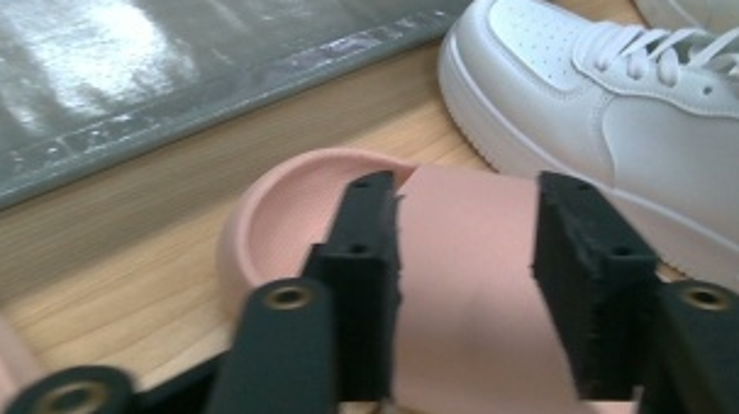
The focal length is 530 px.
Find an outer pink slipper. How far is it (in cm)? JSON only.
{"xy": [481, 376], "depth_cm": 18.0}
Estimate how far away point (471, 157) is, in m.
0.300
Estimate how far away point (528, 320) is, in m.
0.162
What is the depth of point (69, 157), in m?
0.237
